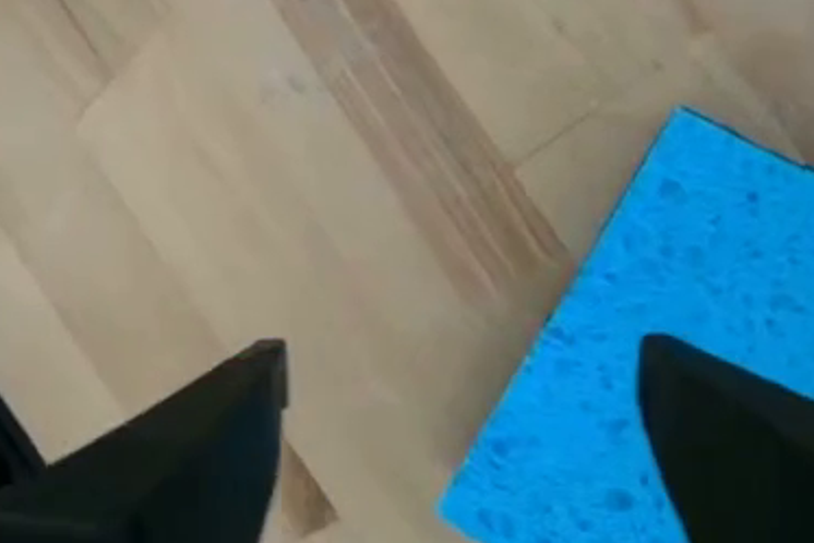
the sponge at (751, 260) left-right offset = right: 2 inches
